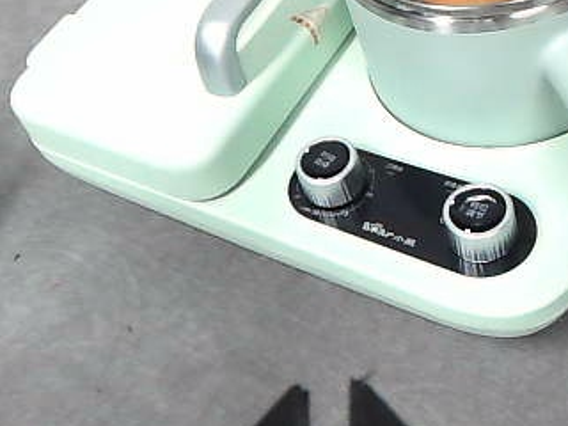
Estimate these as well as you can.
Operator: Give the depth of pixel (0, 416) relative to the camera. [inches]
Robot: 18.2 in
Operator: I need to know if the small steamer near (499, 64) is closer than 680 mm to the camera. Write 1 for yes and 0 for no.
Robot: 1
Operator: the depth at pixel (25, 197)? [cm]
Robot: 56.4 cm
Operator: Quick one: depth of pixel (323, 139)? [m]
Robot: 0.419 m
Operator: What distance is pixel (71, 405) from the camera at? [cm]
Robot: 45.3 cm
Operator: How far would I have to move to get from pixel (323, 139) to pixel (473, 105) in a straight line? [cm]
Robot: 8.0 cm
